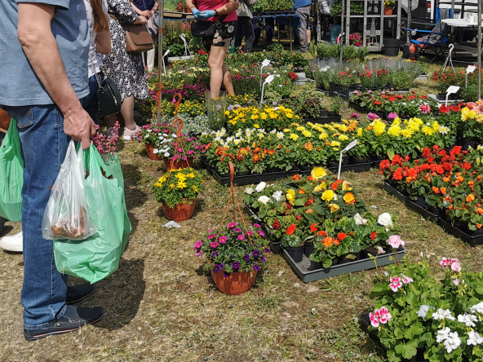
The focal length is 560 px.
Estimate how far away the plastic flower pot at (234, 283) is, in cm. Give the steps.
Edge pixels: (211, 275), (256, 274)
Real size ≈ 26.7 cm
Size in pixels = √((256 − 211)² + (275 − 274)²) = 45 px
Distance = focal length × real size / size in pixels = 560 × 26.7 / 45 = 332.3 cm
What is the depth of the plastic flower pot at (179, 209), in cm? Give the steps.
Edge pixels: (161, 208), (196, 202)
Real size ≈ 26.3 cm
Size in pixels = √((196 − 161)² + (208 − 202)²) = 36 px
Distance = focal length × real size / size in pixels = 560 × 26.3 / 36 = 409.1 cm
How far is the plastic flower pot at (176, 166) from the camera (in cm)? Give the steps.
Edge pixels: (163, 162), (192, 161)
Real size ≈ 25.7 cm
Size in pixels = √((192 − 163)² + (162 − 161)²) = 29 px
Distance = focal length × real size / size in pixels = 560 × 25.7 / 29 = 496.3 cm
